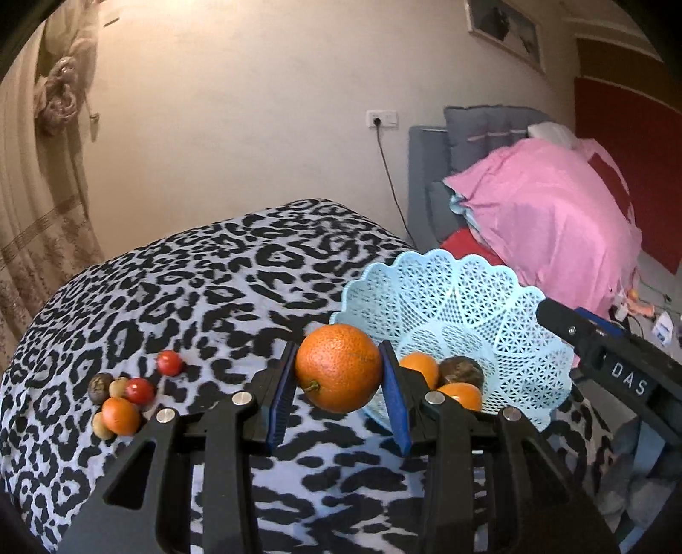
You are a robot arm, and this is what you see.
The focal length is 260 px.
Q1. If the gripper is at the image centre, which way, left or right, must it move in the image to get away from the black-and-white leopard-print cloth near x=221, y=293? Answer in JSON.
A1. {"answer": "right"}

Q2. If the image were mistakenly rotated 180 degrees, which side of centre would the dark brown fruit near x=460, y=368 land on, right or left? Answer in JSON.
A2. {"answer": "left"}

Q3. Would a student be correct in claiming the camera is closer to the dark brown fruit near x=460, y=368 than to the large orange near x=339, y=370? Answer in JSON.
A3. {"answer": "no"}

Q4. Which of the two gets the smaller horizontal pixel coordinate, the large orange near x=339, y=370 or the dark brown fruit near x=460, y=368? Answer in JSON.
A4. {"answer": "the large orange"}

